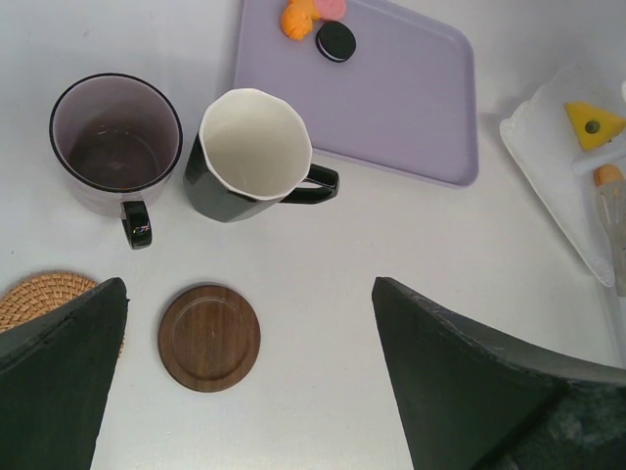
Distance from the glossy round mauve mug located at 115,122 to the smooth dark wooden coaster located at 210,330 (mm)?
194
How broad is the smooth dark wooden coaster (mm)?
88
